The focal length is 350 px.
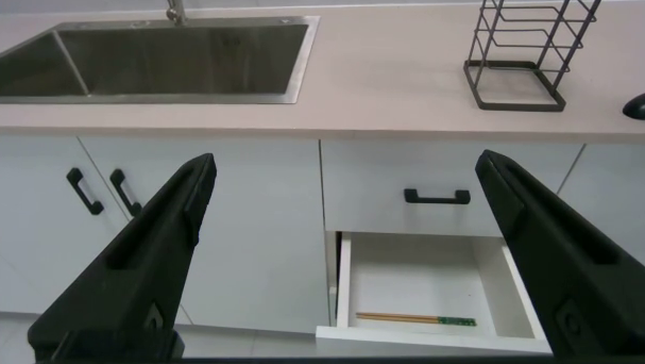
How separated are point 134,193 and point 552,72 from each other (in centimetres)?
76.7

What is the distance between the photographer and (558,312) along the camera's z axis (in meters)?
0.086

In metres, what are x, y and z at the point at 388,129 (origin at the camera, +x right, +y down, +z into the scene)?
(0.091, -0.072, 0.486)

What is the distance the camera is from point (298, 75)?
0.618 m

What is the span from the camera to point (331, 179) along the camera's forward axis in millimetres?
572

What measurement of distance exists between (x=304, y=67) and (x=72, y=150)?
0.415 metres

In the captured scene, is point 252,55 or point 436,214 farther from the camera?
point 252,55

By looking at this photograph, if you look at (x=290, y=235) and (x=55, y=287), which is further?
(x=55, y=287)

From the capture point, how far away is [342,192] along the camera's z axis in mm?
589

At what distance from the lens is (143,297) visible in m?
0.076

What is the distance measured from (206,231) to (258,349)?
500mm

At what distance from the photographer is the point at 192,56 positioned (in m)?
0.916

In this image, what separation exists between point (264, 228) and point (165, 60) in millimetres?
571

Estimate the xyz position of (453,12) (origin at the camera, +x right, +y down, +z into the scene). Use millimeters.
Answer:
(326, -423, 876)

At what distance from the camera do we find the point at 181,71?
94.4 centimetres

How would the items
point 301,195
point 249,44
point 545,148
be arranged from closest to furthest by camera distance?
1. point 545,148
2. point 301,195
3. point 249,44

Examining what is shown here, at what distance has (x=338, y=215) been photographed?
2.062ft

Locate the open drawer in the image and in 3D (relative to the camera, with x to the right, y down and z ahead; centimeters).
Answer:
[410, 282], at (19.4, 22.1, 76.8)
